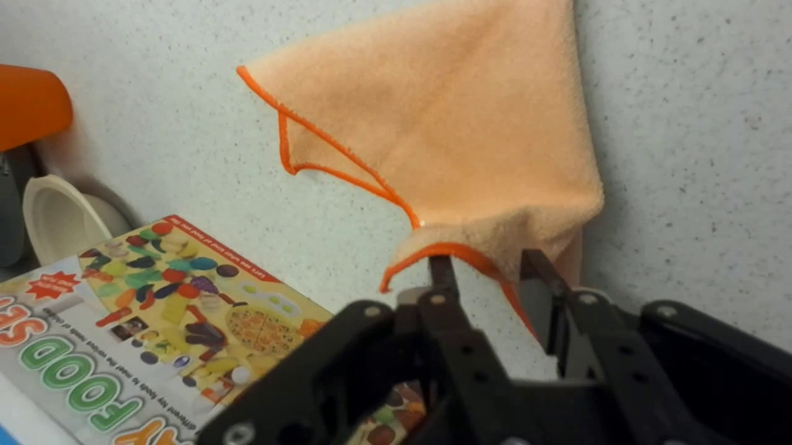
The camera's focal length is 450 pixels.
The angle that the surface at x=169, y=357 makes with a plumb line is 0 degrees.
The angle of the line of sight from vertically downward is 36 degrees.
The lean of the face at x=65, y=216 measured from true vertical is 37 degrees.
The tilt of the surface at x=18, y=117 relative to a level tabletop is 81 degrees.
